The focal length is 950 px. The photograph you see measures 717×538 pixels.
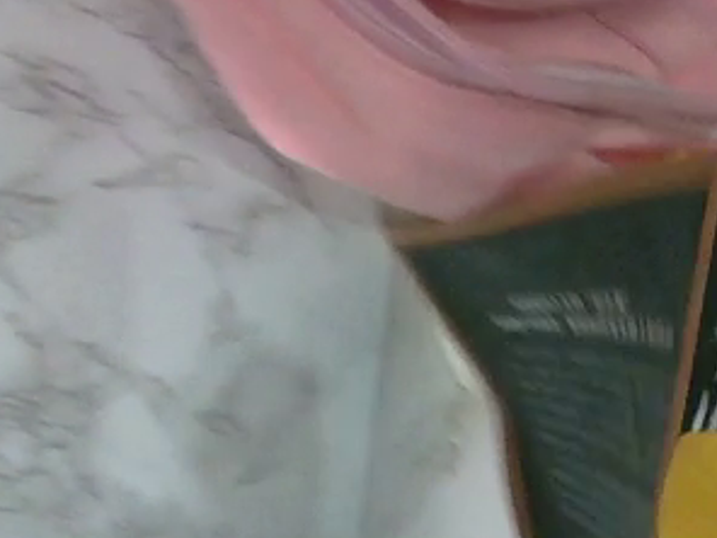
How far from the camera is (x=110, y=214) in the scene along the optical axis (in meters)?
0.22

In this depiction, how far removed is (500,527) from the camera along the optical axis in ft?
1.14

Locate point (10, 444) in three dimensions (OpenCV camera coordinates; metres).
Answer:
(-0.076, 0.038, 0.204)

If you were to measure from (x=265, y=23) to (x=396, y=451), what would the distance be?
0.16 metres

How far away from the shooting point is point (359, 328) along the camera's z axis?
0.28m

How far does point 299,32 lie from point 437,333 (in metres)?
0.14

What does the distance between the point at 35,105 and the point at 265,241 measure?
75 millimetres

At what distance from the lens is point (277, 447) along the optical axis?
26.3 cm

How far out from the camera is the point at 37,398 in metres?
0.21

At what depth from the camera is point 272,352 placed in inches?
10.18

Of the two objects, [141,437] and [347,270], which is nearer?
[141,437]

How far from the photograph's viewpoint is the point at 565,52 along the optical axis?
0.772ft

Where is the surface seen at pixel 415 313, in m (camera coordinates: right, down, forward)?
(0.017, 0.013, 0.302)

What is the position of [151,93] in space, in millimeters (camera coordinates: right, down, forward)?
(-50, -42, 221)

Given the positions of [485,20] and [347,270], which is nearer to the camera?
[485,20]

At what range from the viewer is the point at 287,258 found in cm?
26.0

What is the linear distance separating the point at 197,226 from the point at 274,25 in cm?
6.5

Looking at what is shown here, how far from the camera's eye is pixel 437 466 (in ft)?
1.04
